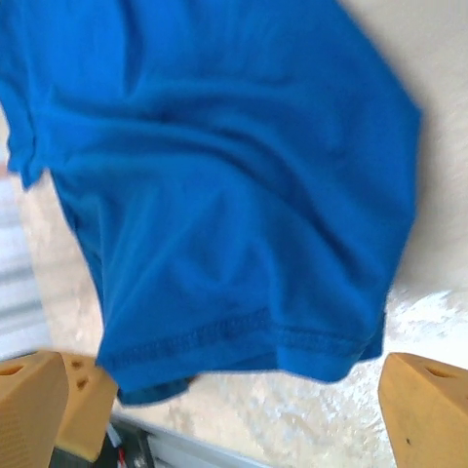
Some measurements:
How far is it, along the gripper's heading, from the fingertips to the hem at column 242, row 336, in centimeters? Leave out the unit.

6.5

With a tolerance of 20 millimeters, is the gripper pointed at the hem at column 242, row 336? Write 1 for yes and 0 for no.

0

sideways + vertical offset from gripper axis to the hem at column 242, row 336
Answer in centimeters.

right 0.9, then down 4.8

